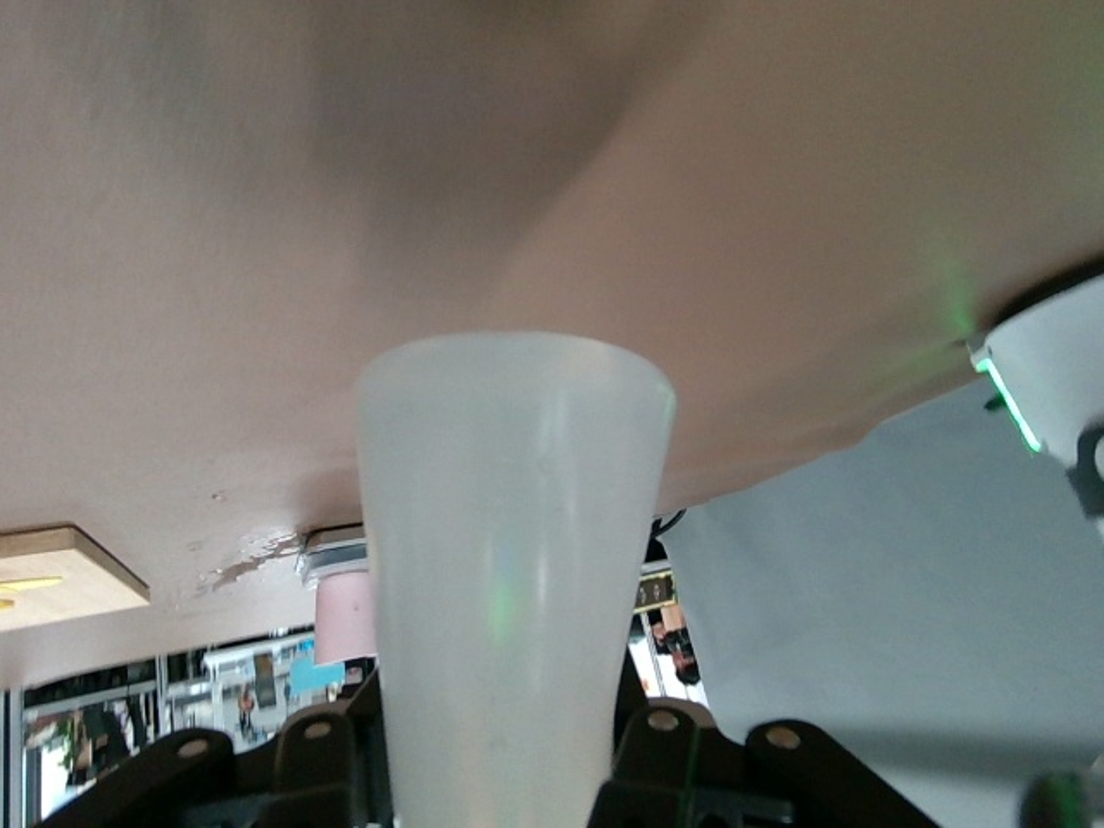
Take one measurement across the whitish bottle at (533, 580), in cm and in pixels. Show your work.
True span: about 5.7 cm
Edge pixels: (373, 580), (637, 580)
Span in the image = 637 - 373 = 264 px
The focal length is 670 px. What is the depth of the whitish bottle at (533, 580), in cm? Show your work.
Depth = focal length * true span / span in the image = 670 * 5.7 / 264 = 14.5 cm
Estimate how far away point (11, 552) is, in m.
0.43
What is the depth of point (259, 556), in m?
0.71
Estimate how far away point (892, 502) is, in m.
1.46
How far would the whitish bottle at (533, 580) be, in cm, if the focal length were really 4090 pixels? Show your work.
Depth = focal length * true span / span in the image = 4090 * 5.7 / 264 = 88.3 cm
